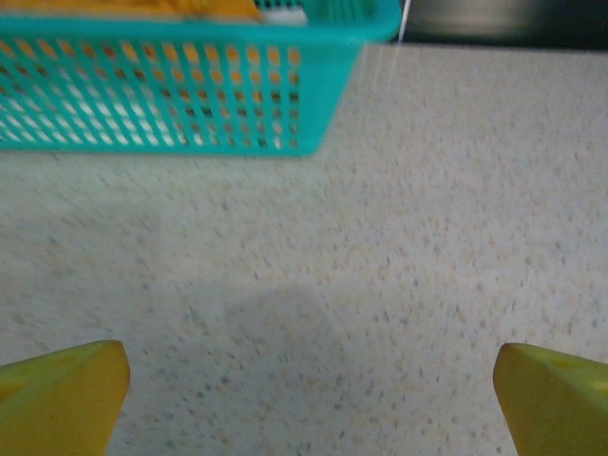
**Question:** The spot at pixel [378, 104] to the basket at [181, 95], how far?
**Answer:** Going straight from the spot at pixel [378, 104] to the basket at [181, 95] covers 17.7 cm.

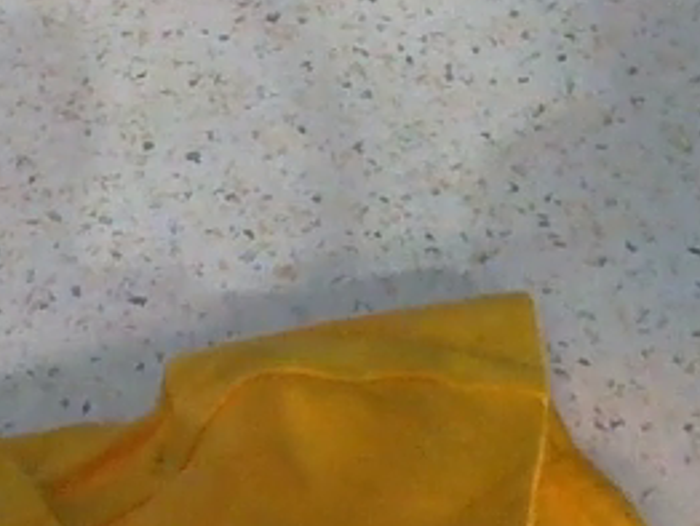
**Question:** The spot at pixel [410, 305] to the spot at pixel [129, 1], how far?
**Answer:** Going straight from the spot at pixel [410, 305] to the spot at pixel [129, 1] covers 13.4 cm.

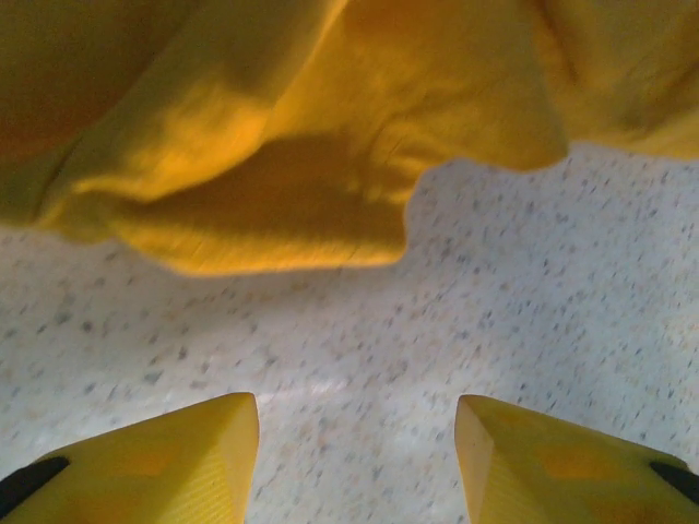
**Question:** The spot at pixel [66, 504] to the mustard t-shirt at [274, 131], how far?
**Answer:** Going straight from the spot at pixel [66, 504] to the mustard t-shirt at [274, 131] covers 7.6 cm.

